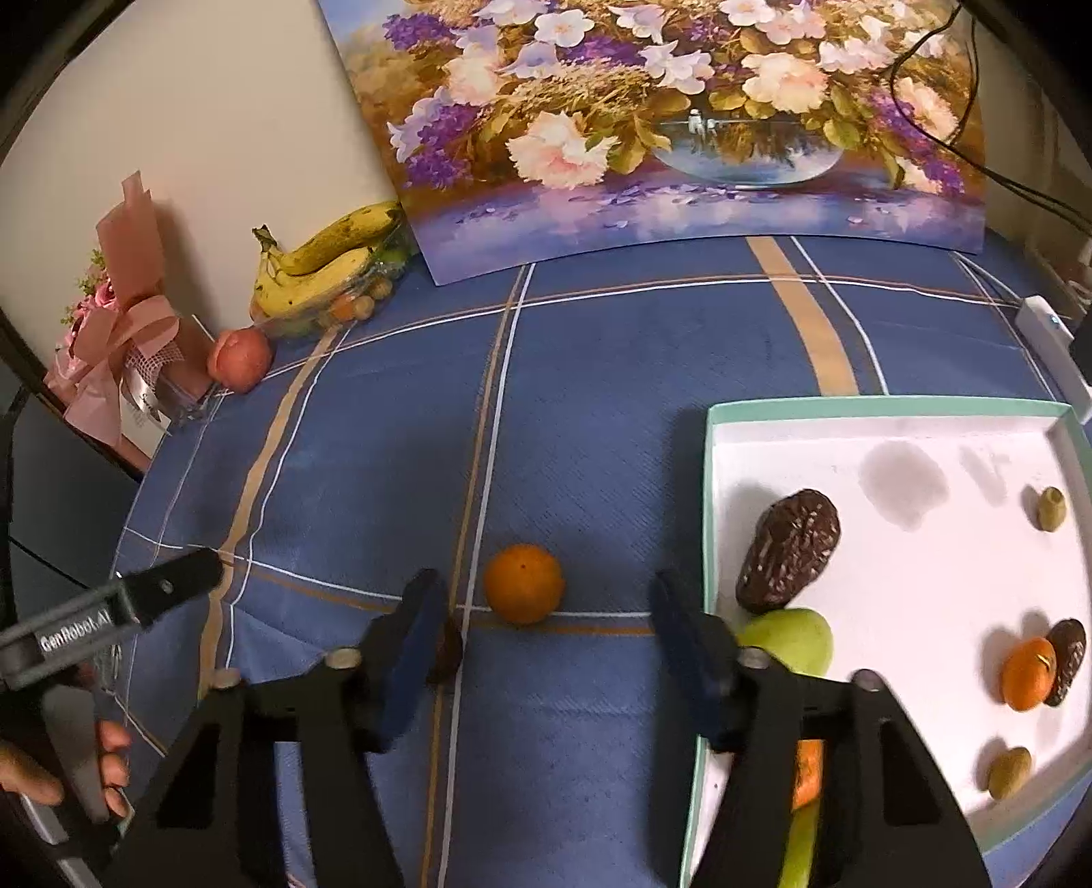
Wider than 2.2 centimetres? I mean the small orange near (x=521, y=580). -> yes
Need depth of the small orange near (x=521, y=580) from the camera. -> 17.2 centimetres
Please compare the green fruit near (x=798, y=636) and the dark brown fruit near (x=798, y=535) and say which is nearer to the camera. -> the green fruit
